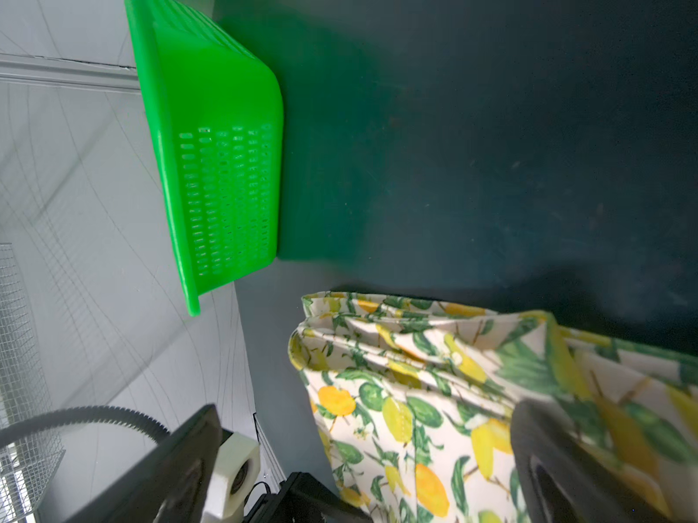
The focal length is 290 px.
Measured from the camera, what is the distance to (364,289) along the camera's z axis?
7.76 inches

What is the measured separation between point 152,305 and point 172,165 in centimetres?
56.1

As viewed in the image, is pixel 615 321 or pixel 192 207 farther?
pixel 192 207

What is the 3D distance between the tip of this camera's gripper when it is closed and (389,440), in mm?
89

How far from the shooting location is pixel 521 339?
0.292 feet

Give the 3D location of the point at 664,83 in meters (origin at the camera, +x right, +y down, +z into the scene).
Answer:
(0.077, -0.040, 0.067)

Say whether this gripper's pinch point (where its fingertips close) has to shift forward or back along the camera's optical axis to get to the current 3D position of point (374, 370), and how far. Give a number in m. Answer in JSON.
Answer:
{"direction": "forward", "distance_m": 0.068}

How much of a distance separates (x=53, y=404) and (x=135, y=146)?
486mm

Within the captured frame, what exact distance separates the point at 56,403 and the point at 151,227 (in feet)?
1.141

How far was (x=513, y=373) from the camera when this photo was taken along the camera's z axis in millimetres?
90

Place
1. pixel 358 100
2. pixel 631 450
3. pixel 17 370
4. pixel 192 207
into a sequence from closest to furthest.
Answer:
pixel 631 450 → pixel 358 100 → pixel 192 207 → pixel 17 370

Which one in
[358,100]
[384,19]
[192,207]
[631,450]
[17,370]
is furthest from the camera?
[17,370]

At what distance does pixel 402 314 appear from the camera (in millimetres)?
155

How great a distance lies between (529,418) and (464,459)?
6.1 cm

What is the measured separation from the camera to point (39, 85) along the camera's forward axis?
53.1 cm

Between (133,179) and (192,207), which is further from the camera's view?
(133,179)

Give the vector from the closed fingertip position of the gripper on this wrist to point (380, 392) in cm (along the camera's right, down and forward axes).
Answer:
(1.5, 1.7, 6.4)

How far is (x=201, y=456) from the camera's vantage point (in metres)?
0.092

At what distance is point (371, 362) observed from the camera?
0.167 metres

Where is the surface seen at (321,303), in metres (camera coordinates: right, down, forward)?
(-0.019, 0.028, 0.215)

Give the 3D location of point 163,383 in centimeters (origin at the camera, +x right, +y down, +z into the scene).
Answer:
(-40.9, 25.2, 67.3)

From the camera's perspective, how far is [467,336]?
111 mm

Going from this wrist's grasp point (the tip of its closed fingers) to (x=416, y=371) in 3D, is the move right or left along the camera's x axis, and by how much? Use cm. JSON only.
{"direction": "right", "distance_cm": 3.0}

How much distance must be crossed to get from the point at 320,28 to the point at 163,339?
0.683 meters

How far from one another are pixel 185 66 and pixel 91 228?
1.839 ft

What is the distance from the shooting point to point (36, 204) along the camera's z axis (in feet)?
1.793

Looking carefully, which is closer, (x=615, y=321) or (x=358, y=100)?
(x=615, y=321)
